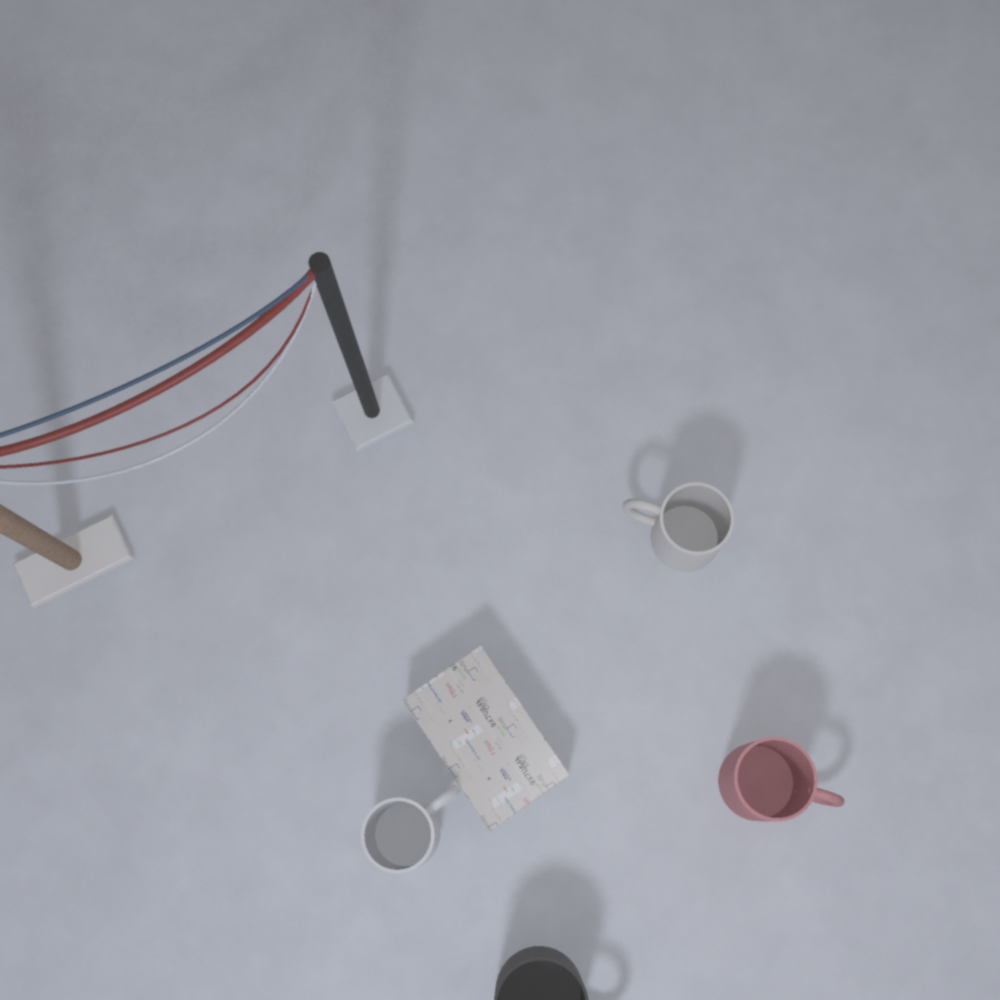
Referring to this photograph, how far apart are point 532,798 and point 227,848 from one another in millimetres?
313

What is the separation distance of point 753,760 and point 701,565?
0.662ft

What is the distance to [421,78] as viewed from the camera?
5.147ft

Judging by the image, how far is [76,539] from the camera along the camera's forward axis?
1.439m

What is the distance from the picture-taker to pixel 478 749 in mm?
1344

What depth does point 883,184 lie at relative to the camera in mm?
1533

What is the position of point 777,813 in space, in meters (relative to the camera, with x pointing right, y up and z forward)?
(0.274, -0.310, 1.371)

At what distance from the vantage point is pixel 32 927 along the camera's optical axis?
1367 millimetres

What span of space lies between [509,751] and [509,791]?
0.038 m

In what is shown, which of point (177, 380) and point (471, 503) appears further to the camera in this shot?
point (471, 503)

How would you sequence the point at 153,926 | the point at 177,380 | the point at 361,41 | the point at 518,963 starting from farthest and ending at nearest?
the point at 361,41
the point at 153,926
the point at 518,963
the point at 177,380

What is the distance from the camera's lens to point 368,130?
1555mm

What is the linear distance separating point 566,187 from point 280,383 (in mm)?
383

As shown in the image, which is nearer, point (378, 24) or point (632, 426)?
point (632, 426)

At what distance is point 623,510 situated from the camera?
140.7 centimetres

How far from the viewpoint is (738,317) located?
1.500 meters

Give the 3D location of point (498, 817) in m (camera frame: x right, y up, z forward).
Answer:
(-0.001, -0.304, 1.329)

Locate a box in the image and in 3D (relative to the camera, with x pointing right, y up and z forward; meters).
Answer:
(485, 738), at (-0.014, -0.232, 1.346)
